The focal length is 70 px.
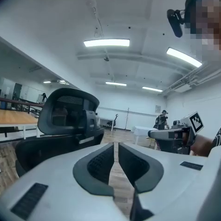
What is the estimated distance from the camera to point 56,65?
2051mm

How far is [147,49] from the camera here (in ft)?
6.233

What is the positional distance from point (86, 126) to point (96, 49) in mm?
3467

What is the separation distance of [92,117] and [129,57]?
333.3 cm

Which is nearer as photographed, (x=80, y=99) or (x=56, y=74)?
(x=80, y=99)

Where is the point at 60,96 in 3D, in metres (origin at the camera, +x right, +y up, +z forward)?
(-0.204, 0.054, 0.250)

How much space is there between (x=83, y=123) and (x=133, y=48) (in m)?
3.174

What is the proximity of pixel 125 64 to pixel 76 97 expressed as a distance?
3687 mm

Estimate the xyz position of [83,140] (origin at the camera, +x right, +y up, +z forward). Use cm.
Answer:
(-12.4, -13.3, 29.2)

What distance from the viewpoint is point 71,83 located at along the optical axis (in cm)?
308.4

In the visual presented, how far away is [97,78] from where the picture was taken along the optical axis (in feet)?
14.774

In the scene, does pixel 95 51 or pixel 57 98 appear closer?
pixel 57 98

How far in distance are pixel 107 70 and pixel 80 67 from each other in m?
1.608

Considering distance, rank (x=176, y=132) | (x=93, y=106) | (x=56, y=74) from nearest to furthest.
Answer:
1. (x=176, y=132)
2. (x=93, y=106)
3. (x=56, y=74)

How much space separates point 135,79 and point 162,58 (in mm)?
2207

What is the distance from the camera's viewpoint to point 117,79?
14.663 ft

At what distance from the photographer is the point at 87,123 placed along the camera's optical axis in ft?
0.977

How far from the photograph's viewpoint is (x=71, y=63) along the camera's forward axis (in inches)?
108.32

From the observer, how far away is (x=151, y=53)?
2027mm

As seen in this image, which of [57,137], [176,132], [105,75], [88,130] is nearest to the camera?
[176,132]

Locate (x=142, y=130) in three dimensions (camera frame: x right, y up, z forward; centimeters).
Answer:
(113.9, -73.8, 233.0)

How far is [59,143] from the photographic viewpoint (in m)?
0.203

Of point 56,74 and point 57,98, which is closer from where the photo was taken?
point 57,98
